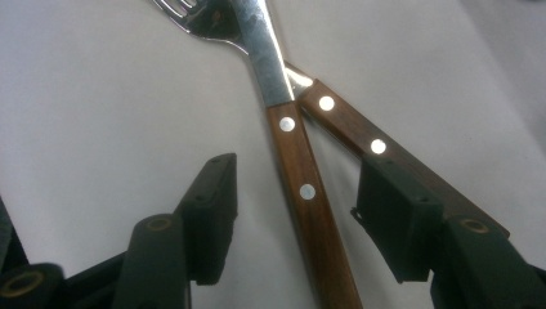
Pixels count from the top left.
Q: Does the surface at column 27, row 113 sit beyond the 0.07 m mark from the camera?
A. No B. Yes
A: B. Yes
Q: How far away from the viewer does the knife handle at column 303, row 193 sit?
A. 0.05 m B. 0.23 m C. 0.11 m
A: C. 0.11 m
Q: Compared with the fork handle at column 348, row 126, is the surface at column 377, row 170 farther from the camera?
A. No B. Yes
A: A. No
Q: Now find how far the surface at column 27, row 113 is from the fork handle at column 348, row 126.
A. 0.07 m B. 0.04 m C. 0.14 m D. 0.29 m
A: C. 0.14 m
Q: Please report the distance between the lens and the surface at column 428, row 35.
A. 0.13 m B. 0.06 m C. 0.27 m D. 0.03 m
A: A. 0.13 m
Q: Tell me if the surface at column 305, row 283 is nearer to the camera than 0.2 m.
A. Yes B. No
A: A. Yes
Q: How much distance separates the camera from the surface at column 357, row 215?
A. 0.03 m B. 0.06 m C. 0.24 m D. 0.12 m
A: D. 0.12 m
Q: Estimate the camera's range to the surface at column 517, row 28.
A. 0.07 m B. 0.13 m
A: B. 0.13 m
